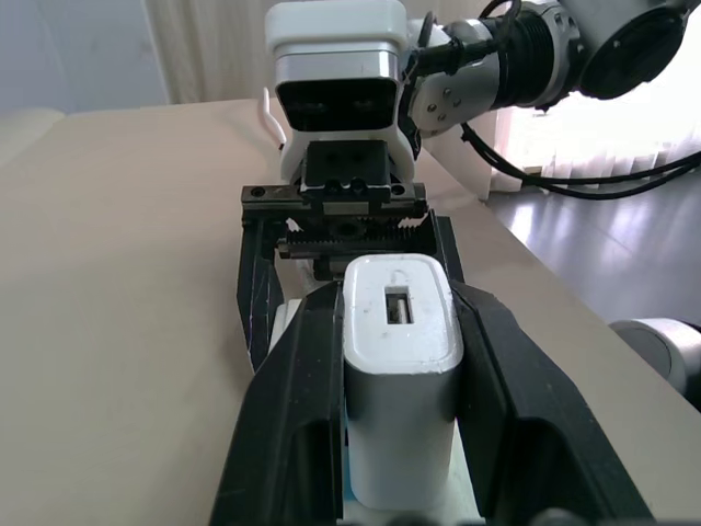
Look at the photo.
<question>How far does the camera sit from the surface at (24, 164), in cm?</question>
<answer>About 40.2 cm.</answer>
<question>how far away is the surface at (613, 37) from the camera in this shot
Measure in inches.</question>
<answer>That's 9.6 in.</answer>
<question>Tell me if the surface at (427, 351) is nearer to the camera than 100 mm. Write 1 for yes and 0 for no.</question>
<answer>1</answer>
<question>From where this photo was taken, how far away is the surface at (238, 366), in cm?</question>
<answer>That's 18.1 cm.</answer>
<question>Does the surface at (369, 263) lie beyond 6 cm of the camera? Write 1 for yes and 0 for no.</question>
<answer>1</answer>
